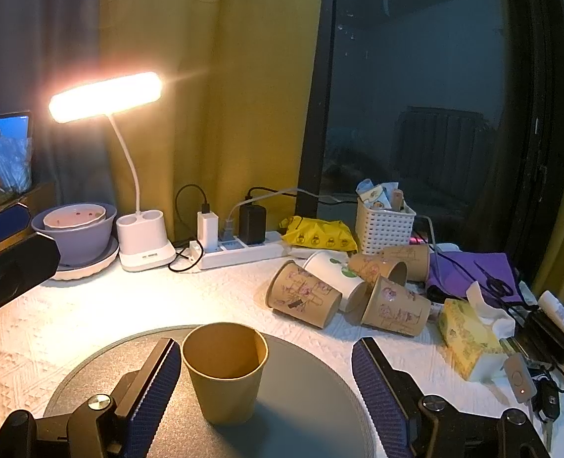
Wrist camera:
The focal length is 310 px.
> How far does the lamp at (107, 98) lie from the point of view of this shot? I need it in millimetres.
Around 327mm
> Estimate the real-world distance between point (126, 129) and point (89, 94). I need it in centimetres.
Around 14.2cm
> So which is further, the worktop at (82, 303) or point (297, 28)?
Point (297, 28)
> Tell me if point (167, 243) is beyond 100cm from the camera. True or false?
False
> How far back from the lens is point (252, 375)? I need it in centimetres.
Around 20.1cm
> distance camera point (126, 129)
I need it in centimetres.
Around 44.8cm
